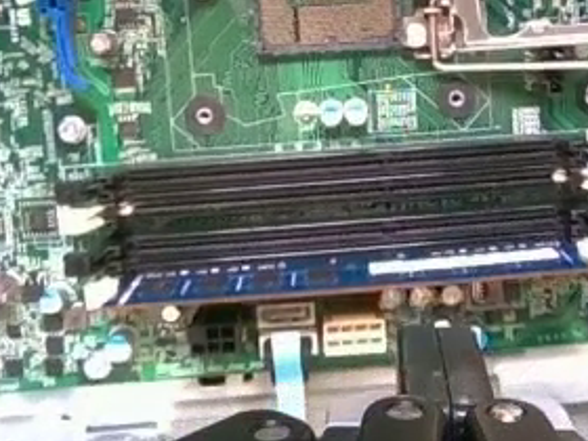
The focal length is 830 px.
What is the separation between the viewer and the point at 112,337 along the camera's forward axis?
26.5 centimetres

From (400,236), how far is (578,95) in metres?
0.069

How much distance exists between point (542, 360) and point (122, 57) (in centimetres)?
16.3

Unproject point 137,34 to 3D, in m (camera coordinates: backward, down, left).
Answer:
(-0.244, -0.055, 0.046)

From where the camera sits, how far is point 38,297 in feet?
0.860

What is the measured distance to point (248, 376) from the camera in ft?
0.913

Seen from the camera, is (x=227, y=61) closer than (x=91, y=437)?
Yes

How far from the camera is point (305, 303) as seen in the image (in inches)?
9.95

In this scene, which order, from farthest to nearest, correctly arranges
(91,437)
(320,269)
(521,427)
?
(91,437), (320,269), (521,427)

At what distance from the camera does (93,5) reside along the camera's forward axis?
0.243m

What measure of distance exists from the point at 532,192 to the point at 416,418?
0.463 ft

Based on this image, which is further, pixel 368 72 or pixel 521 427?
pixel 368 72

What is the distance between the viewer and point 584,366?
0.271 metres

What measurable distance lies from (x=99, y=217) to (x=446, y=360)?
0.125 metres

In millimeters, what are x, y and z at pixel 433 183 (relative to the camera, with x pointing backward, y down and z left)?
(-247, -11, -42)

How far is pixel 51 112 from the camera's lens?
0.821 ft

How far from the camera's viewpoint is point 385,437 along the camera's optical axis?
0.367ft

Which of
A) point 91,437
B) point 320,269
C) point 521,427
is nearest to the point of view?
point 521,427

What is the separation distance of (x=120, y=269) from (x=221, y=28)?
0.250 ft

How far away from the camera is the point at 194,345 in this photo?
0.865ft

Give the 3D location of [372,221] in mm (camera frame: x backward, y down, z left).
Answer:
(-249, 0, -24)

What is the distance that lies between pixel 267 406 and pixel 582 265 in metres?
0.114
